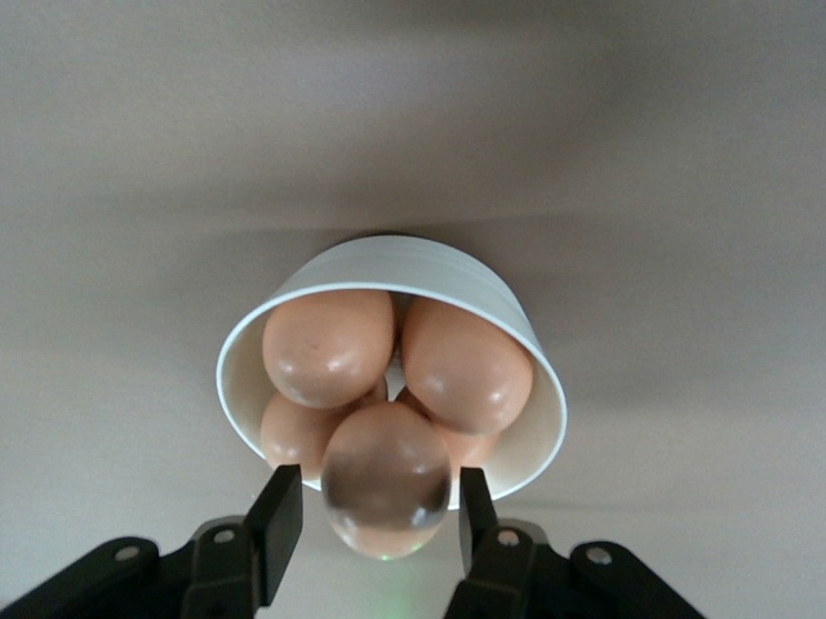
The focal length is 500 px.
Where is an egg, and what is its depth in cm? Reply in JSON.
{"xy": [386, 480], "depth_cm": 14.2}
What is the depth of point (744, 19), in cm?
12.4
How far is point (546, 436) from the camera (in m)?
0.173
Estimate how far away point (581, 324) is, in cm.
19.1
